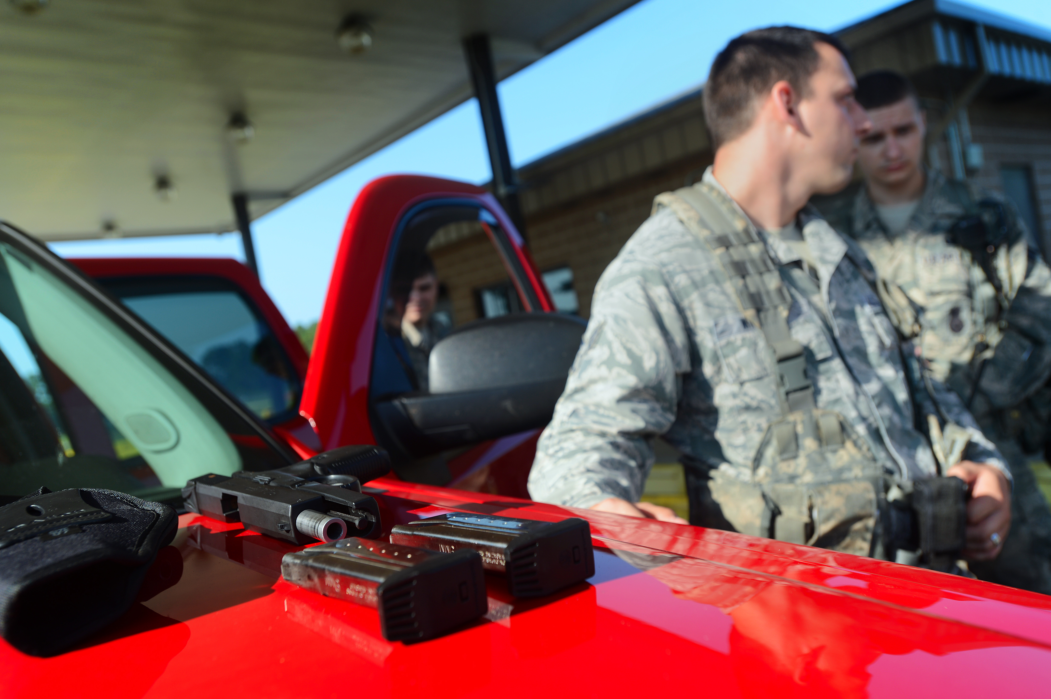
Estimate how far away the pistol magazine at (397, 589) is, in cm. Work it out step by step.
Endpoints: (283, 578), (487, 598)
Real size ≈ 10.7 cm
Apparent size = √((487 − 283)² + (598 − 578)²) = 205 px
Focal length ≈ 820 px
Depth = focal length × real size / apparent size = 820 × 10.7 / 205 = 42.8 cm
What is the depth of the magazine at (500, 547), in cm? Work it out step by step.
Endpoints: (390, 540), (593, 551)
Real size ≈ 11.7 cm
Apparent size = √((593 − 390)² + (551 − 540)²) = 203 px
Depth = focal length × real size / apparent size = 820 × 11.7 / 203 = 47.3 cm
